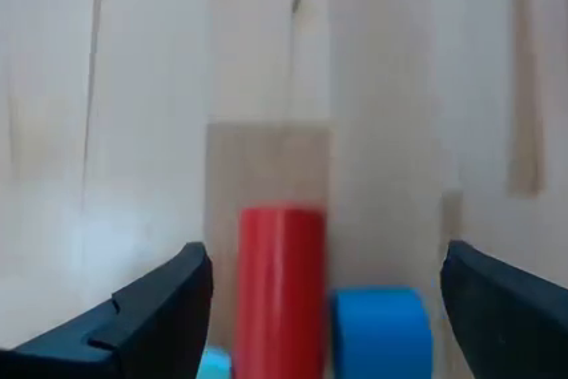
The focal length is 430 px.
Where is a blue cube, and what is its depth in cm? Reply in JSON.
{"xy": [381, 343], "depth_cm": 14.2}
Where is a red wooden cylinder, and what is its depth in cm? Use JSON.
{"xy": [281, 305], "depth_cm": 13.1}
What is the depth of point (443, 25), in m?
0.17
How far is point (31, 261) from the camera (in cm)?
15.0
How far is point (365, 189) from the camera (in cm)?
16.4
